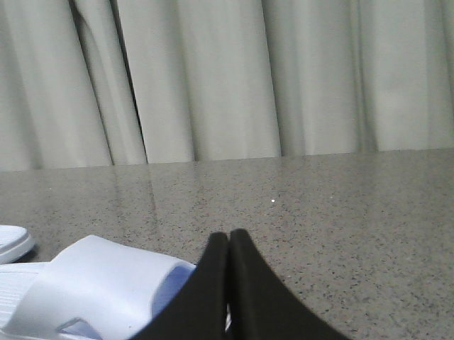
How much left-right adjustment before the fingers are lined up with the slipper @ (16, 241)?
=> That's 0.214 meters to the left.
how far in front of the tool tip is the slipper @ (16, 241), along the approach
=> Looks like 0.210 meters.
